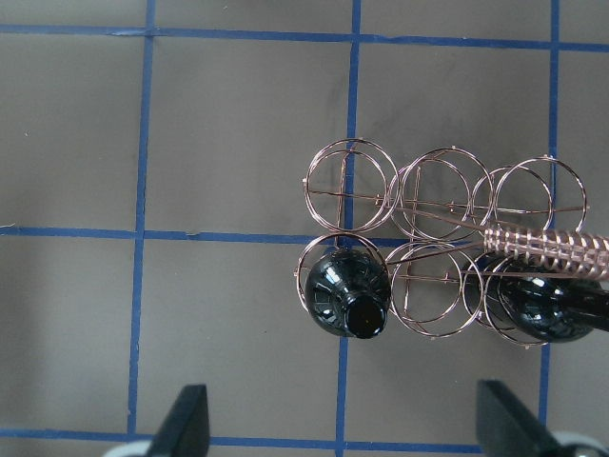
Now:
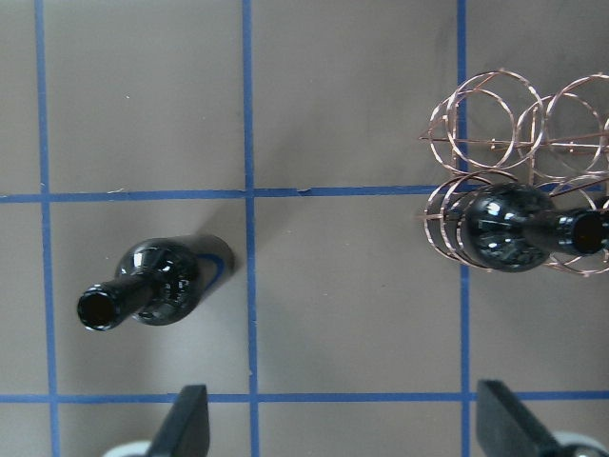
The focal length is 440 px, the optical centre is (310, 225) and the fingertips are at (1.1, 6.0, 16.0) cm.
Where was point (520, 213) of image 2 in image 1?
[346, 283]
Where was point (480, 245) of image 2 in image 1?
[316, 310]
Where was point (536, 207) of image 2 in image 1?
[363, 278]
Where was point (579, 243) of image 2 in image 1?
[359, 325]
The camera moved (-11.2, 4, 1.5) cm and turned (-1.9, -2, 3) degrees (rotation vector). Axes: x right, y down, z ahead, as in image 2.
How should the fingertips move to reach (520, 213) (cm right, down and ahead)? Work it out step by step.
In image 1: (346, 283)
Lens distortion: small
Without the rotation = (346, 283) rotated by (1.9, 2, -3) degrees = (364, 266)
Parallax in x = 364 - 520 = -156 px
Pixels from centre = 364 - 310 = 54 px
Depth = (focal length * move right - pixels from centre * move ahead) / parallax = (440 * (-11.2) - 54 * 1.5) / (-156) = (-4928 - 81) / (-156) = -5009 / (-156) = 32.1 cm
Right of the camera = (x - centre x) * depth / focal length = (520 - 310) * 32.1 / 440 = 15.3 cm
Down from the camera = (y - centre y) * depth / focal length = (213 - 225) * 32.1 / 440 = -0.9 cm
Offset = (right, down, depth) - fingertips = (15.3, -0.9, 32.1) - (1.1, 6.0, 16.0) = (14.2, -6.9, 16.1) cm
Is that point where the fingertips would close? no
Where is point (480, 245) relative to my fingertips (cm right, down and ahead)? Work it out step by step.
In image 1: (316, 310)
Lens distortion: small
Without the rotation = (316, 310) rotated by (1.9, 2, -3) degrees = (335, 294)
Parallax in x = 335 - 480 = -145 px
Pixels from centre = 335 - 310 = 25 px
Depth = (focal length * move right - pixels from centre * move ahead) / parallax = (440 * (-11.2) - 25 * 1.5) / (-145) = (-4928 - 37.5) / (-145) = -4965.5 / (-145) = 34.2 cm
Right of the camera = (x - centre x) * depth / focal length = (480 - 310) * 34.2 / 440 = 13.2 cm
Down from the camera = (y - centre y) * depth / focal length = (245 - 225) * 34.2 / 440 = 1.6 cm
Offset = (right, down, depth) - fingertips = (13.2, 1.6, 34.2) - (1.1, 6.0, 16.0) = (12.1, -4.4, 18.2) cm
Is that point where the fingertips would close? no
